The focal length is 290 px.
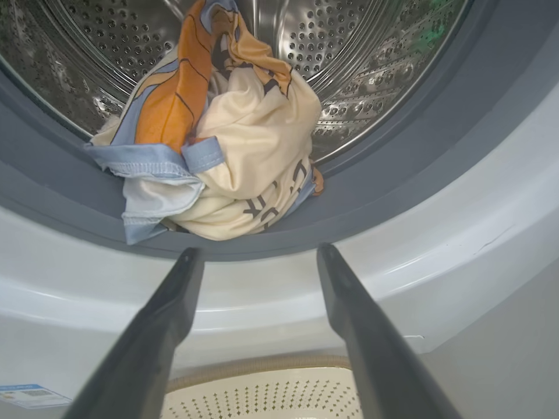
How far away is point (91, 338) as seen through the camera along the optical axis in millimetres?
229

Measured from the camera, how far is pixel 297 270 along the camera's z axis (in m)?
0.233

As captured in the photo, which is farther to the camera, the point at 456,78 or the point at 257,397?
the point at 257,397

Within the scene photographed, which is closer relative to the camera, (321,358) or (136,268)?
(136,268)

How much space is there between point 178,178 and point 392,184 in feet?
0.432

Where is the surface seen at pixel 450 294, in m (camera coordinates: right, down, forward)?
(0.150, 0.075, 0.254)

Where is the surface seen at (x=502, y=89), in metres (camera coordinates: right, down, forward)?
(0.115, -0.062, 0.145)

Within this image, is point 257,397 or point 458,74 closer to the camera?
point 458,74

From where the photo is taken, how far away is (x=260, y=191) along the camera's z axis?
0.173 m

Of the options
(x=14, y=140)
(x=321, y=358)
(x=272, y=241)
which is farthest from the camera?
(x=321, y=358)

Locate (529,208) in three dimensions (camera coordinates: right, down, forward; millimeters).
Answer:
(169, -1, 194)

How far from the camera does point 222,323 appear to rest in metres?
0.252

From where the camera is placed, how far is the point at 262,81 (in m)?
0.180

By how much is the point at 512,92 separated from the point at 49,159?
0.817 feet

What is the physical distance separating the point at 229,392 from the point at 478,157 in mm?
343

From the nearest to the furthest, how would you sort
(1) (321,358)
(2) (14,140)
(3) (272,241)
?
(2) (14,140)
(3) (272,241)
(1) (321,358)

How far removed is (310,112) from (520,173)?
13.8 centimetres

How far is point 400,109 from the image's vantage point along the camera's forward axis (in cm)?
22.0

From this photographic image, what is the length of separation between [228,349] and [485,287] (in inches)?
9.76

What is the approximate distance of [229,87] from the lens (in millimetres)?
176

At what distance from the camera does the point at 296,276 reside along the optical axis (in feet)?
0.779

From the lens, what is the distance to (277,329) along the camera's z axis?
0.270 metres

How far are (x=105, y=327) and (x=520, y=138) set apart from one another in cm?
31.8
